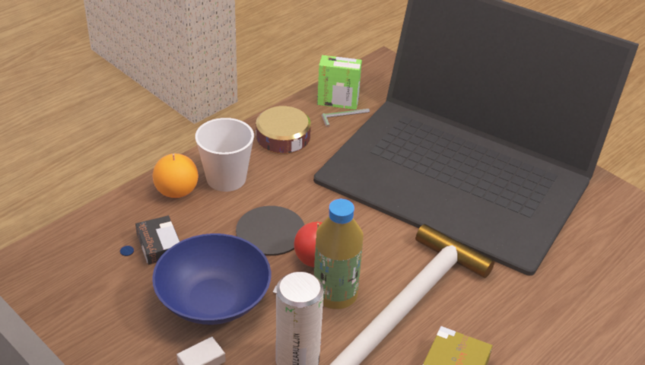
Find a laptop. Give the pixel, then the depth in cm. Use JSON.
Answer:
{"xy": [487, 126], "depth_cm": 142.9}

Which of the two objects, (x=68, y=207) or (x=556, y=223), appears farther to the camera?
(x=68, y=207)

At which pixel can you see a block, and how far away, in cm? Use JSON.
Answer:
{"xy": [202, 353], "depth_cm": 109.1}

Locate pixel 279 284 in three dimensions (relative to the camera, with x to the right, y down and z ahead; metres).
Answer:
(-0.048, 0.115, 1.024)

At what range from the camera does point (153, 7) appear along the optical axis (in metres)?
2.84

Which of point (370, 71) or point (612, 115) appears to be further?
point (370, 71)

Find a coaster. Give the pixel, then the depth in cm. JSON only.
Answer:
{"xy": [270, 229], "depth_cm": 127.6}

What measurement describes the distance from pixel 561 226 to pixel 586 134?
15.5 centimetres

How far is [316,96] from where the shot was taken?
60.03 inches

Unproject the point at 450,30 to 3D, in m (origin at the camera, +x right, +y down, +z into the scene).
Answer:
(0.197, -0.235, 1.404)

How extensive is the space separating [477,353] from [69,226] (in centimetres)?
58.4

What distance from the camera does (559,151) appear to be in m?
1.38

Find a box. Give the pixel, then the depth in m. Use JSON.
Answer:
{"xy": [156, 237], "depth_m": 1.230}

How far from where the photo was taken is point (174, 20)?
2780 mm

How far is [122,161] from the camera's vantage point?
2832 mm

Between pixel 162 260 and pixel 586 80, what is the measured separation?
658 millimetres

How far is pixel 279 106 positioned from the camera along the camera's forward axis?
1441 millimetres

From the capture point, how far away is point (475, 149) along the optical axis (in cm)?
141.4

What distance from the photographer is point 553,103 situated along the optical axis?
1.36 m

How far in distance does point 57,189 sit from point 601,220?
1842 mm

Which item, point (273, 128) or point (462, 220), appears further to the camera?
point (273, 128)
